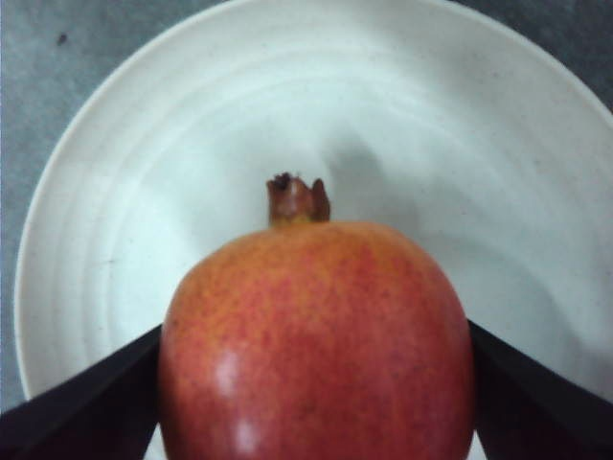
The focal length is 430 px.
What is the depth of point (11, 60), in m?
0.165
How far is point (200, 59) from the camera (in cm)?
13.4
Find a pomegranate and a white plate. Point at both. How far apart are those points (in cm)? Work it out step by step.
Pomegranate: at (316, 342), depth ≈ 7.5 cm
White plate: at (445, 131), depth ≈ 13.7 cm
Offset across the image ≈ 6.5 cm
Depth offset = 13.7 - 7.5 = 6.2 cm
Straight-line distance = sqrt(offset across the image^2 + depth offset^2) = sqrt(6.5^2 + 6.2^2) = 9.0 cm
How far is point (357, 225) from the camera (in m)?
0.094
